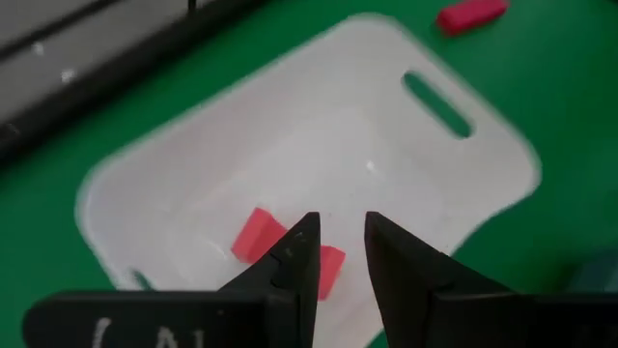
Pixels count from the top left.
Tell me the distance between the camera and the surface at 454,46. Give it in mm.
301
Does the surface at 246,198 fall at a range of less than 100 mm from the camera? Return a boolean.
false
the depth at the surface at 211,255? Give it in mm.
191
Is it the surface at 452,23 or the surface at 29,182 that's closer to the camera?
surface at 29,182
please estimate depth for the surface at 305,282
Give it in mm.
66
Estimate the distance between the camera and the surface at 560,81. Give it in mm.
300
